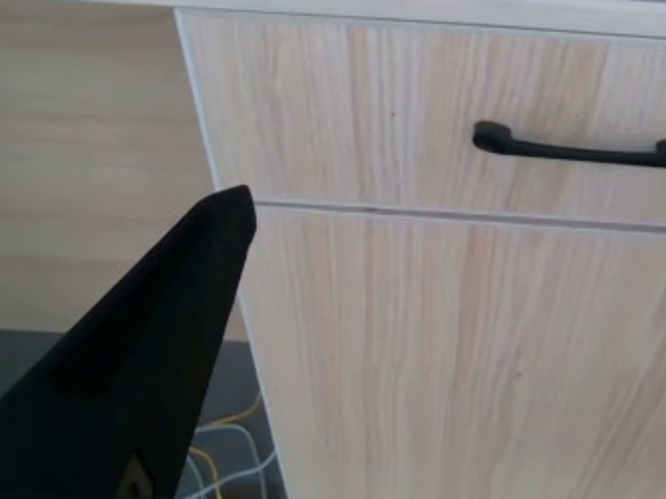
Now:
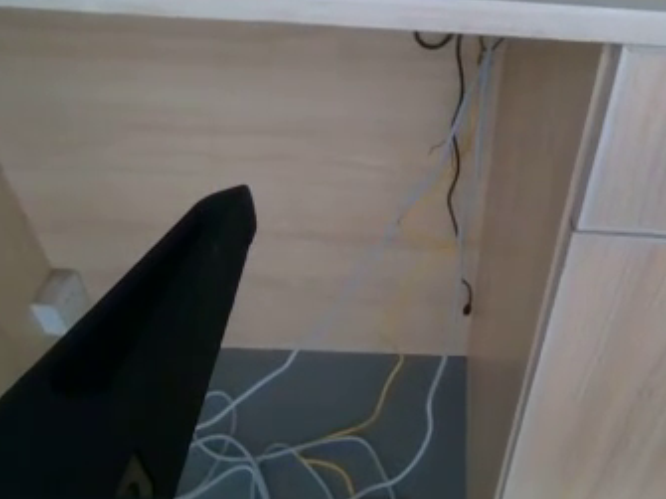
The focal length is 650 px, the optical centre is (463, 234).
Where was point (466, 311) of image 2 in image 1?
hidden
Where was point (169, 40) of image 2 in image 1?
[5, 24]
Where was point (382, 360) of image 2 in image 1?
hidden
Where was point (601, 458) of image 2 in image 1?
[360, 439]
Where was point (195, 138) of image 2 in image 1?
[50, 122]
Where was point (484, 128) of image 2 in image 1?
hidden
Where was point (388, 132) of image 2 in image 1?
hidden
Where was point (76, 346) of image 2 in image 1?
on the gripper
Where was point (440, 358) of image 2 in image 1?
hidden
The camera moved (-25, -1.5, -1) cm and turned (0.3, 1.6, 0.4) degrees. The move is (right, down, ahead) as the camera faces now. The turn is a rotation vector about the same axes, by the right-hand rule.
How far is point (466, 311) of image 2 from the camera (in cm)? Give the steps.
Same point in image 1: hidden, so can't triangulate
Estimated depth: about 119.8 cm
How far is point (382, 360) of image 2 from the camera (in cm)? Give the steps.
Same point in image 1: hidden, so can't triangulate
Estimated depth: about 126.9 cm
